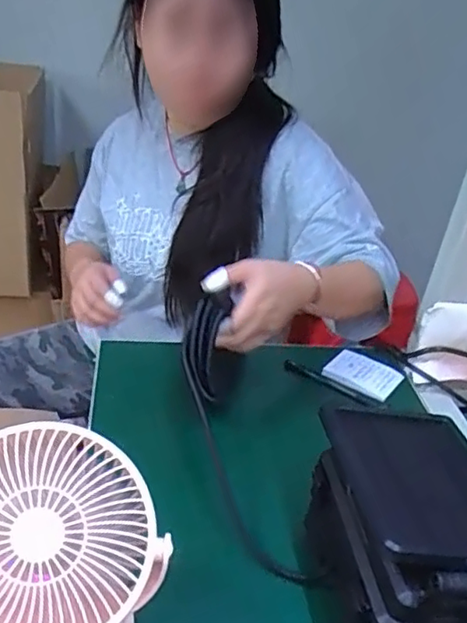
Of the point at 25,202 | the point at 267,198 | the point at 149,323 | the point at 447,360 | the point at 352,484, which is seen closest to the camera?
the point at 352,484

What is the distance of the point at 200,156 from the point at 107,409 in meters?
0.392

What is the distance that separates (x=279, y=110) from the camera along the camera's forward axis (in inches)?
34.81

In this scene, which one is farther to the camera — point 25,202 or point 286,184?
point 25,202

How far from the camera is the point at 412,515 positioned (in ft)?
1.501

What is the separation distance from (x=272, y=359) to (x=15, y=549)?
497 mm

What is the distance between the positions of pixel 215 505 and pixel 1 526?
25.2 cm

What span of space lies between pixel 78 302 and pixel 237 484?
0.388m

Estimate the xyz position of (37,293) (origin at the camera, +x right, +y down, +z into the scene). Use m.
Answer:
(-0.498, -0.044, 1.549)

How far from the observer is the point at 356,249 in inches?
33.06

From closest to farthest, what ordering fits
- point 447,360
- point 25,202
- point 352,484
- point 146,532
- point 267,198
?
1. point 146,532
2. point 352,484
3. point 447,360
4. point 267,198
5. point 25,202

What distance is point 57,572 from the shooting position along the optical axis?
0.374 metres

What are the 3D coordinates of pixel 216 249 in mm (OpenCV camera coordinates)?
(-26, -89, 911)

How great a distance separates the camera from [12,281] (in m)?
1.567

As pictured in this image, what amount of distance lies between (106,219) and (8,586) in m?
0.737

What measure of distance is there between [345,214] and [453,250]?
177 mm

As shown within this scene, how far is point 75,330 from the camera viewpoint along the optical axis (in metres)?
1.085

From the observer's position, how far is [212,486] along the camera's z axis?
609mm

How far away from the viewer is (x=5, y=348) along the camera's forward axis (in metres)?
1.067

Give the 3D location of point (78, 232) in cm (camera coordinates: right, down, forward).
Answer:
(-27.6, -13.8, 109.4)

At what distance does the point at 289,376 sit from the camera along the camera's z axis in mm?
816

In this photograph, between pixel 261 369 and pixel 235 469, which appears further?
pixel 261 369

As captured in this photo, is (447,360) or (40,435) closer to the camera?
(40,435)
